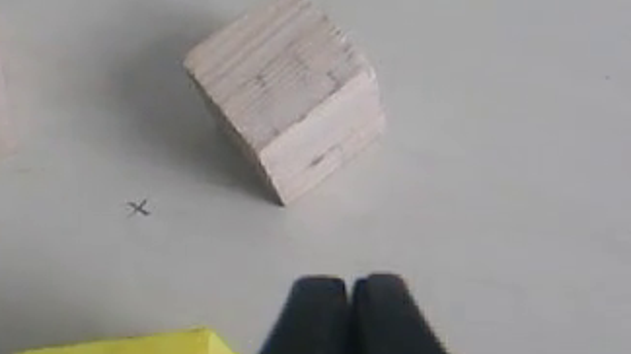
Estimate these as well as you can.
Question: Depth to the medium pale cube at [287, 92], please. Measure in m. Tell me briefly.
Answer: Somewhere near 0.324 meters.

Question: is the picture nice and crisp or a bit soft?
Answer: a bit soft and blurry

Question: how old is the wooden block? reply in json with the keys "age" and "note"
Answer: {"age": null, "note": "can't tell the block's age from a photo"}

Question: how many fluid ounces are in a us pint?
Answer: 16 us fluid ounces

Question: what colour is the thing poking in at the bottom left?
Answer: bright yellow

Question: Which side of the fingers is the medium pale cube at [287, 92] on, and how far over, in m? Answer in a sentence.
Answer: It's 0.016 meters to the left.

